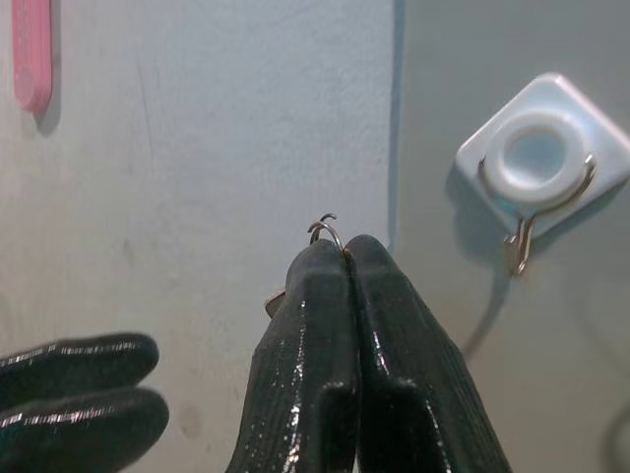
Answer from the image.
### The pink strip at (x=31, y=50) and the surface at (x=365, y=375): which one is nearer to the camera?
surface at (x=365, y=375)

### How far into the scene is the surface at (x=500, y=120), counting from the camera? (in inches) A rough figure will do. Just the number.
5

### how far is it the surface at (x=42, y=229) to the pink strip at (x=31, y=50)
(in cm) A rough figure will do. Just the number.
19

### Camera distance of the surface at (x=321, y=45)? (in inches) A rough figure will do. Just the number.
7

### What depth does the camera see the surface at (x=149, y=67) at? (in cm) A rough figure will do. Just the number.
28

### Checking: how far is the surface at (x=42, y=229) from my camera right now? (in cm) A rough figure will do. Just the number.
45

